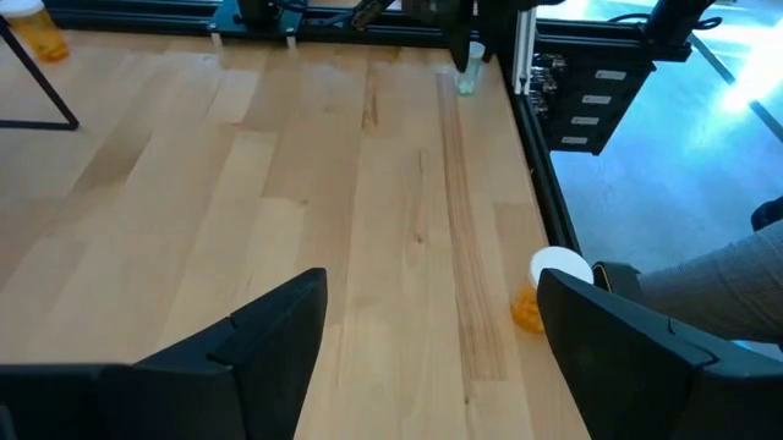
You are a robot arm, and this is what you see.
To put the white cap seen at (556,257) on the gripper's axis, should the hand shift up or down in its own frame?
down
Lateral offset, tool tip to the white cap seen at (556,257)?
right by 109 millimeters
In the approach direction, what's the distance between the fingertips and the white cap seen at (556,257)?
about 171 millimeters
